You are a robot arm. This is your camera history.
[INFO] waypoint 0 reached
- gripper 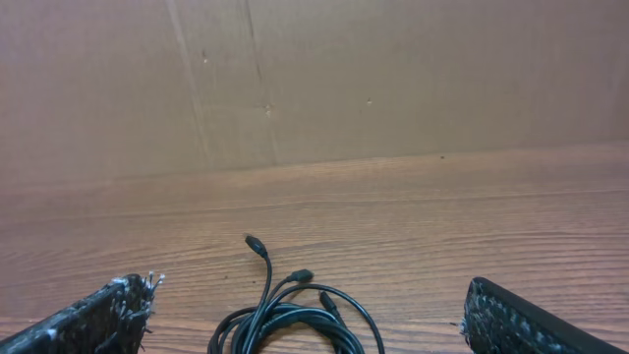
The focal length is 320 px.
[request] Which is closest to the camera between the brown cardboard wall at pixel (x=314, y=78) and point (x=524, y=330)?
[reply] point (x=524, y=330)
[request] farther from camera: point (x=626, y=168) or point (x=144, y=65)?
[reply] point (x=144, y=65)
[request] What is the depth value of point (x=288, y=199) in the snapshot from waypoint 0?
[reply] 52.0cm
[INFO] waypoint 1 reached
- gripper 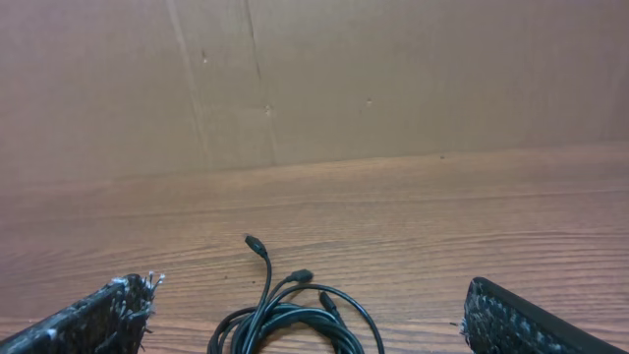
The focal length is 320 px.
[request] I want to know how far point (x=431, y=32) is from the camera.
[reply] 52.3cm
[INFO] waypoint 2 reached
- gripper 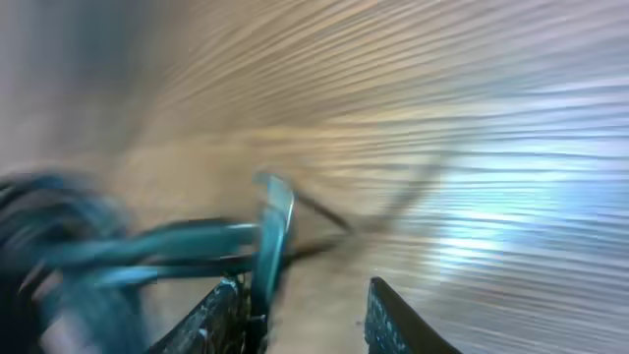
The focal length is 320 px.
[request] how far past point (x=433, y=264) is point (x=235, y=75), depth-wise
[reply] 13.4cm
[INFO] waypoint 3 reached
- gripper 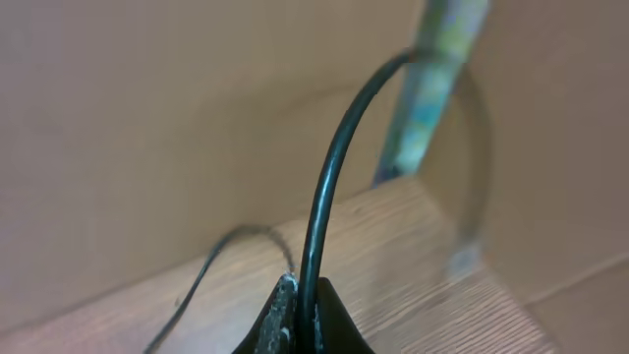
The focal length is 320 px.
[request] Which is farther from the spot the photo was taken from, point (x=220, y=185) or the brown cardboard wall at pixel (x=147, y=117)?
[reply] point (x=220, y=185)
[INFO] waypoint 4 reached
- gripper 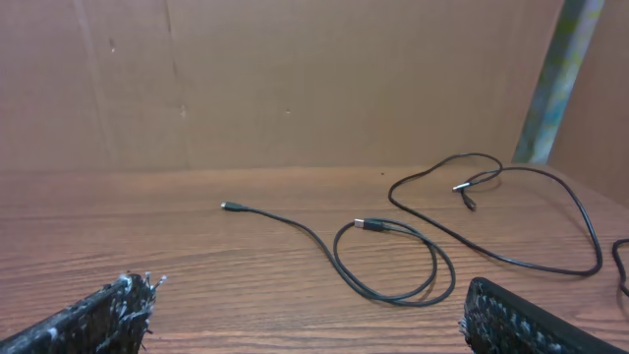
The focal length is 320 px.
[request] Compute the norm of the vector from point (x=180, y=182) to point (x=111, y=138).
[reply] 16.5cm
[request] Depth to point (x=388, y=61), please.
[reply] 57.3cm
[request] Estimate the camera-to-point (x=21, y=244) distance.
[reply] 40.7cm
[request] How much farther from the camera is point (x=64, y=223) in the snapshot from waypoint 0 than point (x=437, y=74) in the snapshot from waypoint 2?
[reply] 34.5cm
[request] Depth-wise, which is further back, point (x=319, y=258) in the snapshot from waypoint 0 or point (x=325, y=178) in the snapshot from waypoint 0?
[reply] point (x=325, y=178) in the snapshot from waypoint 0
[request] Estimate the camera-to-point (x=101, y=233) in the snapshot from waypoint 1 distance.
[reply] 50.5cm
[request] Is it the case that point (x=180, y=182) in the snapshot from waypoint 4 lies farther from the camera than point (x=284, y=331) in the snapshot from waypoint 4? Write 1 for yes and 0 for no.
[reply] 1
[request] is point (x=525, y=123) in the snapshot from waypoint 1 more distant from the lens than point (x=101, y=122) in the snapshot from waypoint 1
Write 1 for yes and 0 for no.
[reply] 0
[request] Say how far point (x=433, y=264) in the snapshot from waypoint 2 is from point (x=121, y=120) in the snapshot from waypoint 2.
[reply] 42.9cm
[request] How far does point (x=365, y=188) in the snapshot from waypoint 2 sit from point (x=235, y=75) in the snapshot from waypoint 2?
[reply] 18.8cm
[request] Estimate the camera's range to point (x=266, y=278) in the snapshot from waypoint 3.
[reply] 40.0cm
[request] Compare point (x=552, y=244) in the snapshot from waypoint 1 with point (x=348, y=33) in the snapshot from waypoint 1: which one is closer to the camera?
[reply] point (x=552, y=244) in the snapshot from waypoint 1
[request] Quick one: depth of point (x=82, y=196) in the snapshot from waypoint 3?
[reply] 26.7cm
